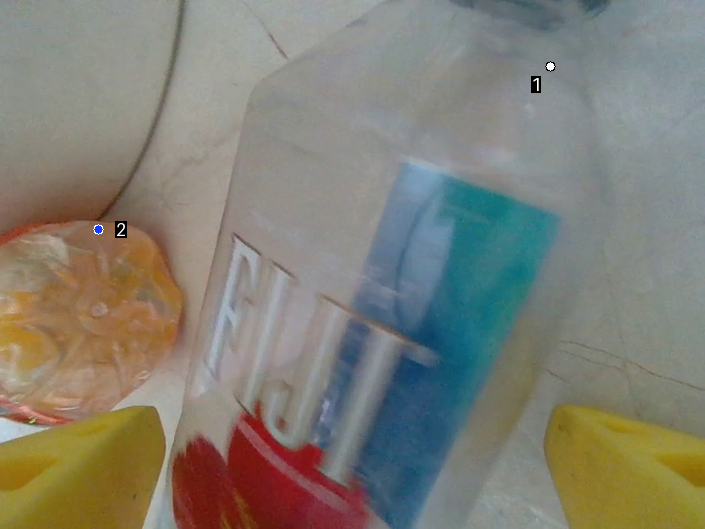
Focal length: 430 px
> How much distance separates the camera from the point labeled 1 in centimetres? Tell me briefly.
About 8.9 cm.
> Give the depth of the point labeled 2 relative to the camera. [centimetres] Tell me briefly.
Roughly 13.9 cm.
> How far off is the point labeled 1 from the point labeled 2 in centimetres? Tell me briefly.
Just about 13.5 cm.
